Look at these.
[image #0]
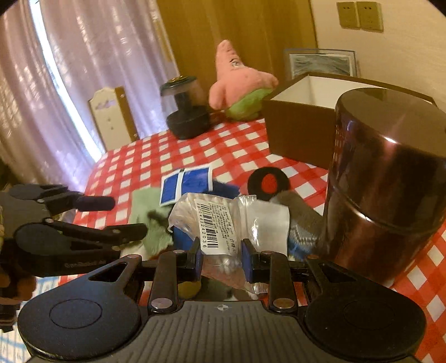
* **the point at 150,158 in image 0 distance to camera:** 52 centimetres.
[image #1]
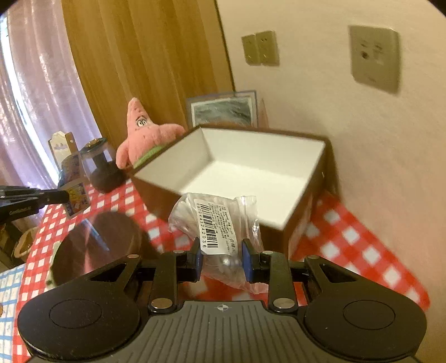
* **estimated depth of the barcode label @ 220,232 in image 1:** 14 centimetres.
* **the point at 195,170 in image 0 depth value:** 27 centimetres.
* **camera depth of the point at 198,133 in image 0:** 54 centimetres.
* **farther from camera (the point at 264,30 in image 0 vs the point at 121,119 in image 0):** The point at 121,119 in image 0.
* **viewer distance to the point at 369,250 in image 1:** 28 centimetres.
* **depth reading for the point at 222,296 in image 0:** 22 centimetres.
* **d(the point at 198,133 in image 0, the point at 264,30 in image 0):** 40 centimetres.
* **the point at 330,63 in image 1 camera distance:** 26 centimetres.
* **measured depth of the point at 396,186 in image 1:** 23 centimetres.
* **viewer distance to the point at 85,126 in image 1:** 127 centimetres.
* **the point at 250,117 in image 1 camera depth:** 54 centimetres.
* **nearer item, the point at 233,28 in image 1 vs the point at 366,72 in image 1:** The point at 366,72 in image 1.
